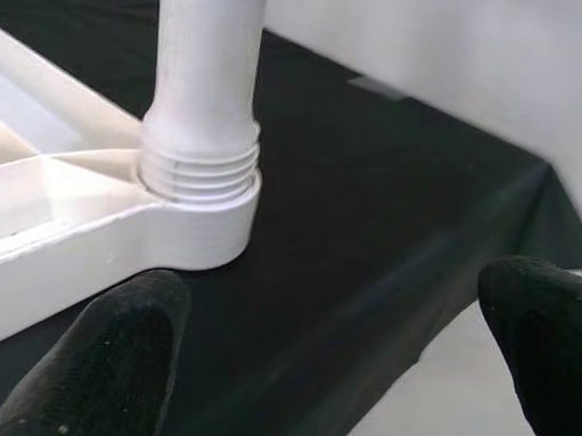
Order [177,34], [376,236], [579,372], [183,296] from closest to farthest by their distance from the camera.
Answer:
[579,372] → [183,296] → [177,34] → [376,236]

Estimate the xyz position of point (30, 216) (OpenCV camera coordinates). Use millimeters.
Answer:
(-104, 0, 188)

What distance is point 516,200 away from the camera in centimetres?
37.0

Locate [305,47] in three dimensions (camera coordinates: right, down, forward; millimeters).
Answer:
(18, -212, 583)

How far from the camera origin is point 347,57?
0.561 m

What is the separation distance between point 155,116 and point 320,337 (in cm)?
11.8

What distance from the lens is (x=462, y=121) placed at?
47.2cm

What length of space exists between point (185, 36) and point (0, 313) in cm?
11.7

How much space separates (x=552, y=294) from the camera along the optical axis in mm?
79

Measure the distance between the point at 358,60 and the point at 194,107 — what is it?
40.9cm

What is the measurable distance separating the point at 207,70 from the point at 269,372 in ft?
0.396

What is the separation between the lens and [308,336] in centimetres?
20.1

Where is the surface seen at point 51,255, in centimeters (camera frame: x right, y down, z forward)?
(-8.1, 1.3, 16.1)

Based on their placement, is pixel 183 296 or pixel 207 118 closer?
pixel 183 296

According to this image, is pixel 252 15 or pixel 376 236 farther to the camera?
pixel 376 236

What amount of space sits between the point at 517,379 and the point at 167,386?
6.4 cm

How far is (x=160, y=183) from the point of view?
196 millimetres

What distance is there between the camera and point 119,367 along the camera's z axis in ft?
0.226

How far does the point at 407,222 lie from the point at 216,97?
5.96 inches

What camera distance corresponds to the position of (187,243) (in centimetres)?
19.9

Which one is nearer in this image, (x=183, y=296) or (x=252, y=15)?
(x=183, y=296)

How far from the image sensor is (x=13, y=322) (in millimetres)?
162

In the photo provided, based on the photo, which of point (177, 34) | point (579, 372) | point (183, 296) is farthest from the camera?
point (177, 34)
